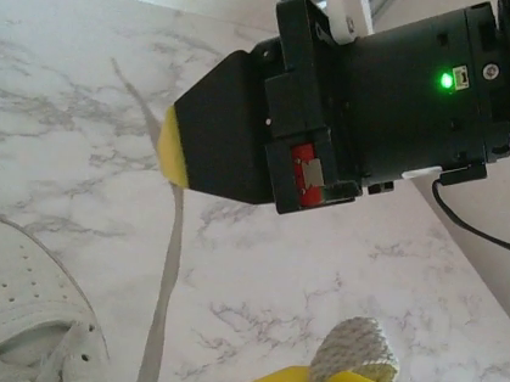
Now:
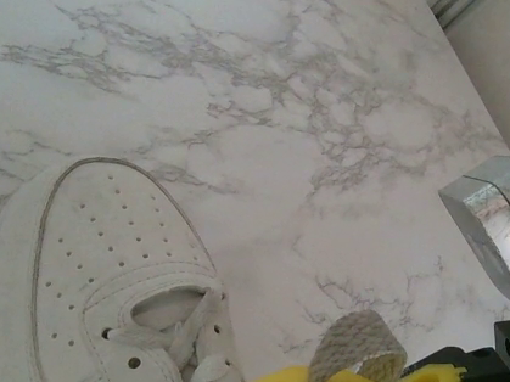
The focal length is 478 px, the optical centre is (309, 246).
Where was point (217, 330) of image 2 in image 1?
[85, 358]
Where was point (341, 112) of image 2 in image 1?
hidden
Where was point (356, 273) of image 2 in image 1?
[252, 296]
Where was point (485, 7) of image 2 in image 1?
hidden
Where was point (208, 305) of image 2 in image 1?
[73, 337]
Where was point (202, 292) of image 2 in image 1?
[68, 326]
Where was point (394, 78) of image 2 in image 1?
hidden
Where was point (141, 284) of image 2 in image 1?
[6, 324]
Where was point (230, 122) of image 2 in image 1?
[114, 170]
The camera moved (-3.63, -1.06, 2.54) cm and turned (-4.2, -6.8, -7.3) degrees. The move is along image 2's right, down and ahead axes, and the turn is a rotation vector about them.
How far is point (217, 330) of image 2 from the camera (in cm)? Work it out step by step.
In image 1: (85, 358)
Lens distortion: small
Without the rotation = (85, 358) rotated by (4.2, 6.8, 7.3) degrees = (144, 293)
Disparity in x = 144 - 217 = -73 px
Pixels from centre = 144 - 309 = -165 px
Depth = (focal length × move right - pixels from centre × move ahead) / disparity = (478 × (-3.63) - (-165) × 2.54) / (-73) = (-1735.14 - (-419.1)) / (-73) = -1316.04 / (-73) = 18.0 cm
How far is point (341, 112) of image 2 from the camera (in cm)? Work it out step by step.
In image 1: hidden, so can't triangulate
Depth ≈ 41.3 cm
